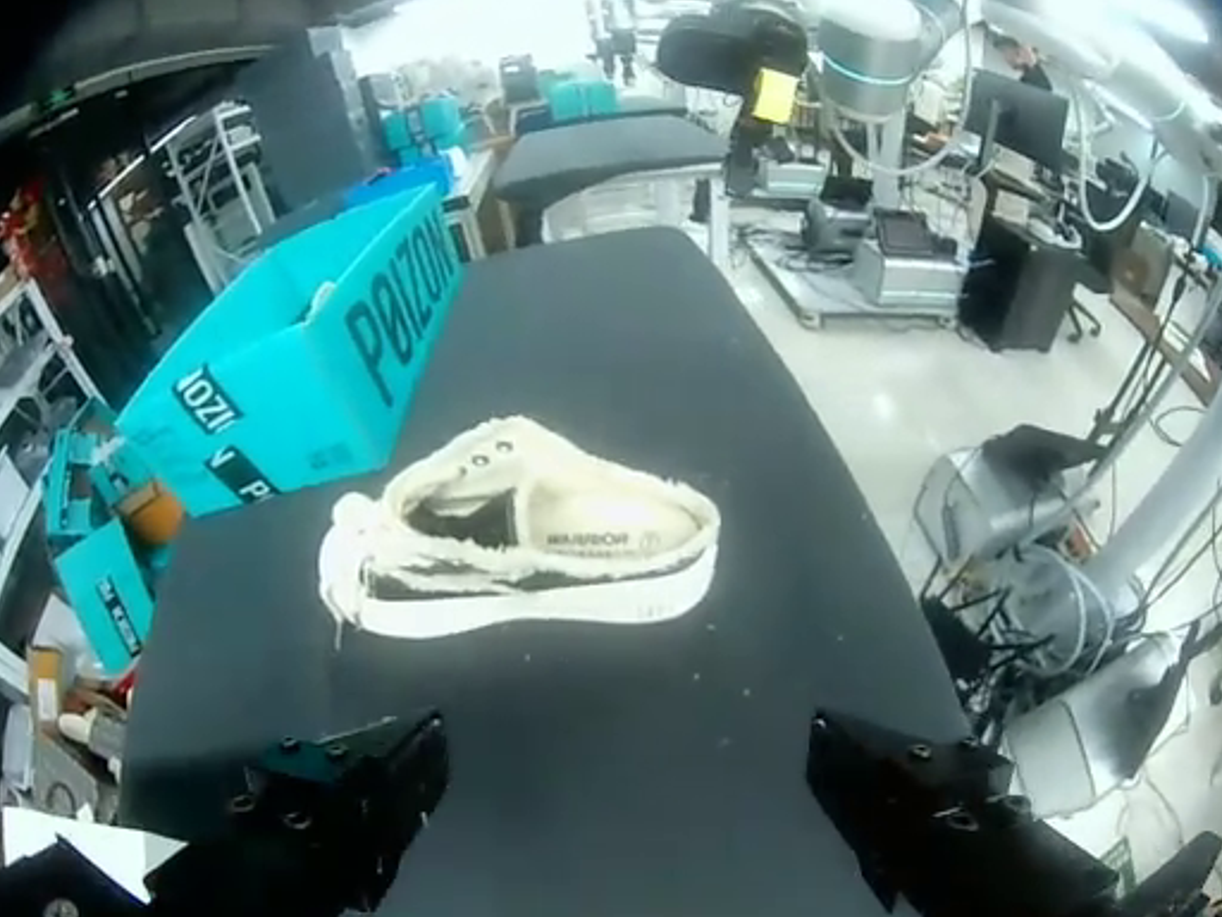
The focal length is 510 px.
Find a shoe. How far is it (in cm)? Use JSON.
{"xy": [523, 550], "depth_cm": 23.4}
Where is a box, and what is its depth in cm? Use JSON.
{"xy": [297, 359], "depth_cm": 29.7}
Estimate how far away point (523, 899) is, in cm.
21.5
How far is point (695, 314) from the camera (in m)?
0.507
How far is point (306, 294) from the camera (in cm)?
57.9
